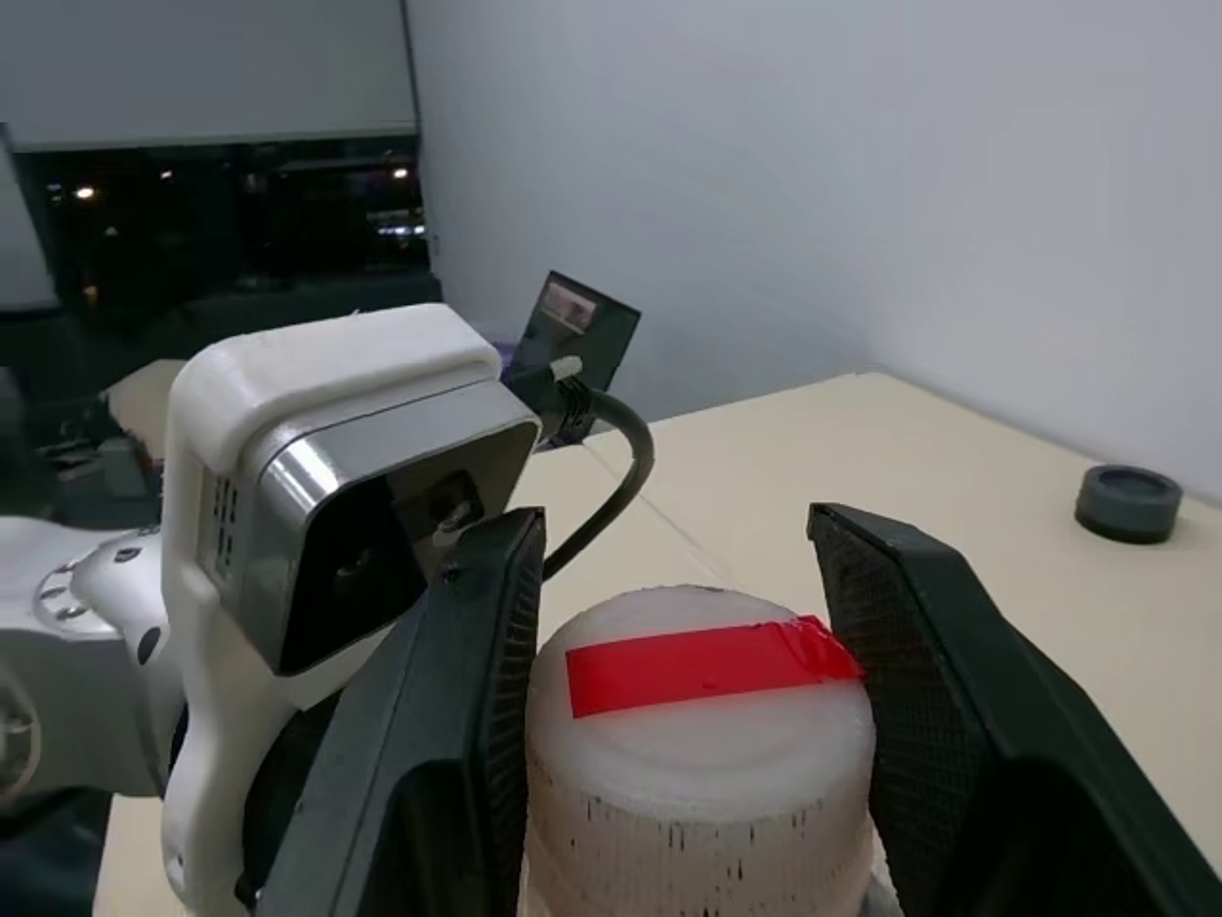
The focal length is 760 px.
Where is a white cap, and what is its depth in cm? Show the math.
Location: (695, 744)
Edge pixels: (527, 750), (873, 750)
Size in pixels = 873 - 527 = 346 px
Actual size ≈ 3.6 cm
Distance from the camera = focal length × actual size / size in pixels = 760 × 3.6 / 346 = 7.9 cm
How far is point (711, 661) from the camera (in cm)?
8.3
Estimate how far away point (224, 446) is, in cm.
9.9
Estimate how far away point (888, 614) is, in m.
0.079
